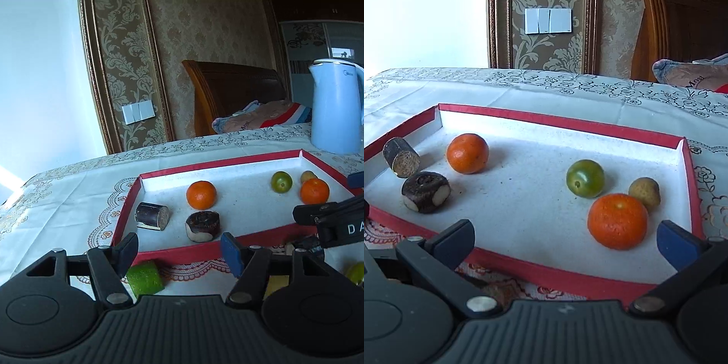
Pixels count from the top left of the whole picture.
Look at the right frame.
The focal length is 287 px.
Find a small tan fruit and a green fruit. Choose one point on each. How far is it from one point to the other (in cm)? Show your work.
Small tan fruit: pixel (645, 192), depth: about 22.3 cm
Green fruit: pixel (585, 178), depth: about 23.6 cm
Gap across the image: about 4.9 cm
Depth gap = 23.6 - 22.3 = 1.3 cm
Distance = sqrt(gap across the image^2 + depth gap^2) = sqrt(4.9^2 + 1.3^2) = 5.1 cm
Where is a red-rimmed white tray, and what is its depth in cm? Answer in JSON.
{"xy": [546, 275], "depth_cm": 15.5}
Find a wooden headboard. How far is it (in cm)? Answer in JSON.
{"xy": [689, 24], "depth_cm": 114.0}
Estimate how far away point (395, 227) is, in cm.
19.2
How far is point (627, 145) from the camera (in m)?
0.305
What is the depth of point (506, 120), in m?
0.338
